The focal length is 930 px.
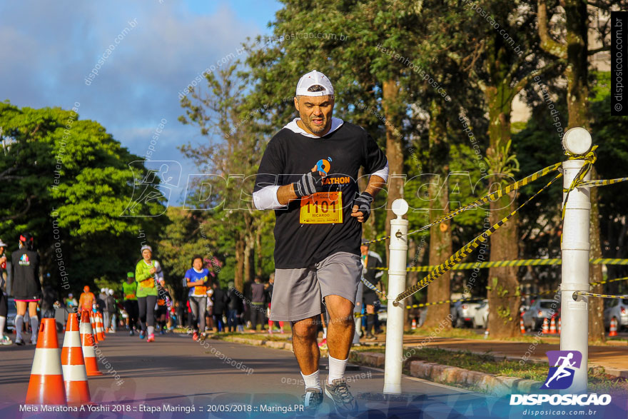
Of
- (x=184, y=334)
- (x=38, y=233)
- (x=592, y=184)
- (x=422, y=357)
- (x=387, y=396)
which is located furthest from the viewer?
(x=38, y=233)

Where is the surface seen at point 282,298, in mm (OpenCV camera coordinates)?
(-212, 596, 6207)

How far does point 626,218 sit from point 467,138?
16.0 m

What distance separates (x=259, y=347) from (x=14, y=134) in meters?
33.1

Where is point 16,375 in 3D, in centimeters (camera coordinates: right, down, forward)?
(-309, 172, 966)

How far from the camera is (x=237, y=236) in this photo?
1722 inches

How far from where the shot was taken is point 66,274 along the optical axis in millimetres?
52062

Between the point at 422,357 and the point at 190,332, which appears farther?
the point at 190,332

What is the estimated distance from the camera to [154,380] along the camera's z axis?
29.2 ft

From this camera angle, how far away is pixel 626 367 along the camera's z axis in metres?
9.00

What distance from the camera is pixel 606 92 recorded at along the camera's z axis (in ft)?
136

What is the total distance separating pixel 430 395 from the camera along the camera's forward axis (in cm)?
750

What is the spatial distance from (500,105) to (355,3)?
413 cm

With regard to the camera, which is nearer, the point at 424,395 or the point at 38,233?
the point at 424,395

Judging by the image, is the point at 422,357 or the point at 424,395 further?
the point at 422,357

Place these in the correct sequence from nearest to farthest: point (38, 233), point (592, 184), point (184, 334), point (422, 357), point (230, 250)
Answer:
point (592, 184) < point (422, 357) < point (184, 334) < point (38, 233) < point (230, 250)

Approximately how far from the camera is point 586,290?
5.69 metres

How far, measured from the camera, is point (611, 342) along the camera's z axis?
18047 mm

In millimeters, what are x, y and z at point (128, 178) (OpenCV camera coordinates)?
(-9185, -1516, 45938)

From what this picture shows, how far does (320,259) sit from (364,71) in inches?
647

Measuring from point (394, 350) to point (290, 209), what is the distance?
1.99 metres

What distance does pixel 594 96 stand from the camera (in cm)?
3659

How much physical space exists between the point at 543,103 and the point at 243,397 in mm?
20519
